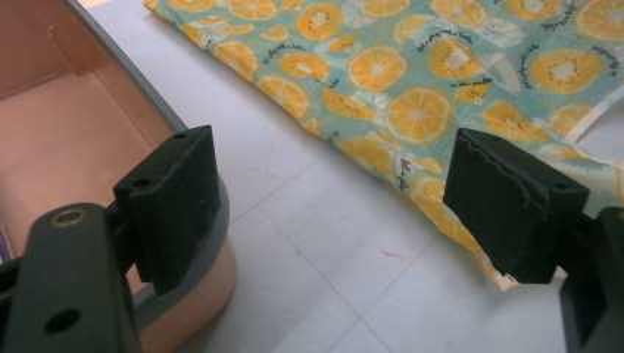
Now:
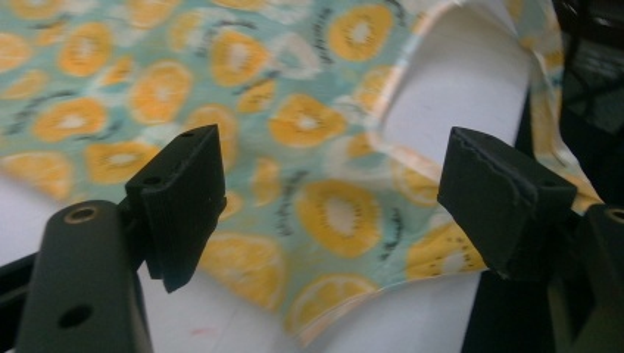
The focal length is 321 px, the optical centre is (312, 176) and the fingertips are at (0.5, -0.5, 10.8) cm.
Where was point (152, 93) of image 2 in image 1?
[368, 67]
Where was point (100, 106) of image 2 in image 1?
[325, 64]
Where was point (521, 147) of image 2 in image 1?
out of view
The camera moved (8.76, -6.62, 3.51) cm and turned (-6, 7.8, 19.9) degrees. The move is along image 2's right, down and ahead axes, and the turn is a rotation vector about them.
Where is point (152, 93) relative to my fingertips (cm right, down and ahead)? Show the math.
Same point in image 1: (368, 67)
Lens distortion: small
With the camera's turn undone = (368, 67) rotated by (6, -7.8, -19.9) degrees = (278, 24)
Parallax in x = 278 − 152 = 126 px
Pixels from centre = 278 − 312 = -34 px
Depth = (focal length × move right − pixels from centre × move ahead) / parallax = (321 × 8.76 − (-34) × 3.51) / 126 = (2811.96 − (-119.34)) / 126 = 2931.3 / 126 = 23.3 cm
Right of the camera = (x − centre x) × depth / focal length = (152 − 312) × 23.3 / 321 = -11.6 cm
Down from the camera = (y − centre y) × depth / focal length = (93 − 176) × 23.3 / 321 = -6.0 cm
From the fingertips = (right, down, depth) − fingertips = (-11.6, -6.0, 23.3) − (0.5, -0.5, 10.8) = (-12.1, -5.5, 12.5) cm
Would closing now pinch that exact spot? no
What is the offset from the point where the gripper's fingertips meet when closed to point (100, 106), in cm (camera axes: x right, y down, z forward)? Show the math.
Same point in image 1: (325, 64)
Lens distortion: small
With the camera's turn undone = (325, 64) rotated by (6, -7.8, -19.9) degrees = (234, 34)
Parallax in x = 234 − 100 = 134 px
Pixels from centre = 234 − 312 = -78 px
Depth = (focal length × move right − pixels from centre × move ahead) / parallax = (321 × 8.76 − (-78) × 3.51) / 134 = (2811.96 − (-273.78)) / 134 = 3085.74 / 134 = 23.0 cm
Right of the camera = (x − centre x) × depth / focal length = (100 − 312) × 23.0 / 321 = -15.2 cm
Down from the camera = (y − centre y) × depth / focal length = (106 − 176) × 23.0 / 321 = -5.0 cm
From the fingertips = (right, down, depth) − fingertips = (-15.2, -5.0, 23.0) − (0.5, -0.5, 10.8) = (-15.7, -4.5, 12.2) cm
Would closing now pinch that exact spot? no
